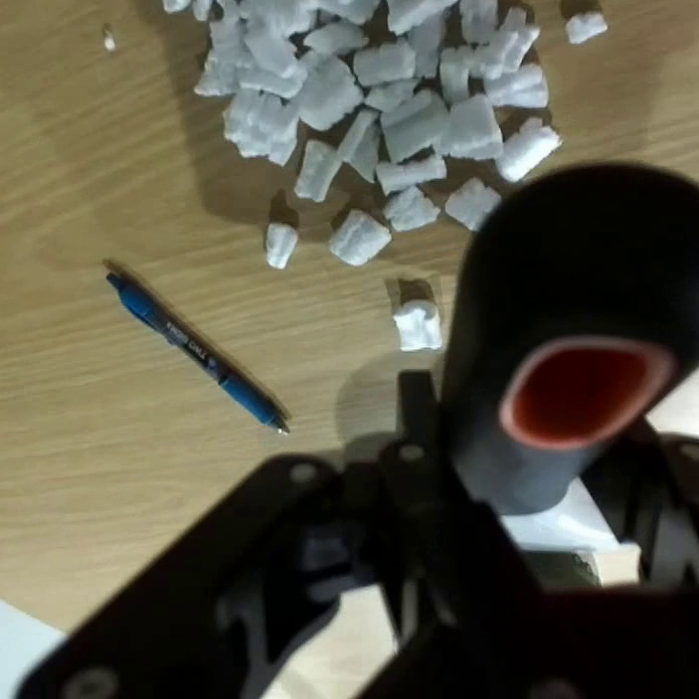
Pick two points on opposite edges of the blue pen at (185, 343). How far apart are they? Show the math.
Actual span ~ 14.3 cm
Edges: (107, 275), (288, 432)
Apparent span = sqrt((288 - 107)**2 + (432 - 275)**2) = 240 px
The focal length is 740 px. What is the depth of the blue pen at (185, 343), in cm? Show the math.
Depth = focal length * actual span / apparent span = 740 * 14.3 / 240 = 44.1 cm
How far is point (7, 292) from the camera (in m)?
0.444
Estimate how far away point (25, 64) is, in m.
0.355
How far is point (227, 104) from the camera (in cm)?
34.6
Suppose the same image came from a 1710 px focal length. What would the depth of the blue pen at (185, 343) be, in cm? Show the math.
Depth = focal length * actual span / apparent span = 1710 * 14.3 / 240 = 101.9 cm
